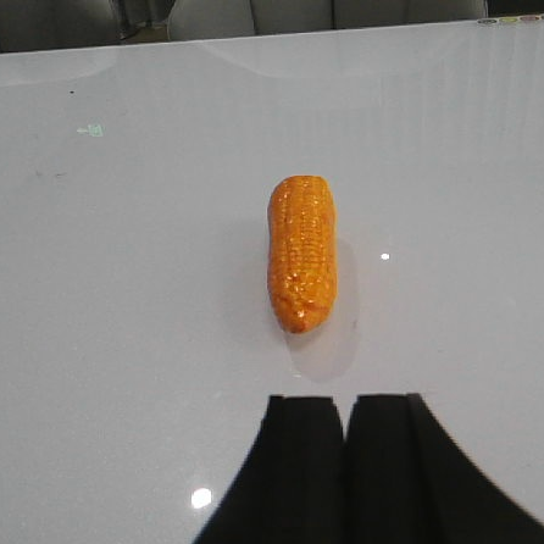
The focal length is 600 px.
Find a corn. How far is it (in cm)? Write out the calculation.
Position in the image: (300, 212)
Opposite edges: (270, 254), (334, 254)
Size in the image = 334 − 270 = 64 px
Actual size ≈ 3.8 cm
Depth = focal length × actual size ÷ size in the image = 600 × 3.8 ÷ 64 = 35.6 cm
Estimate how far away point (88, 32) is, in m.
1.012
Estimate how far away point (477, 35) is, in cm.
77.6
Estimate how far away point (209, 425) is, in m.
0.296
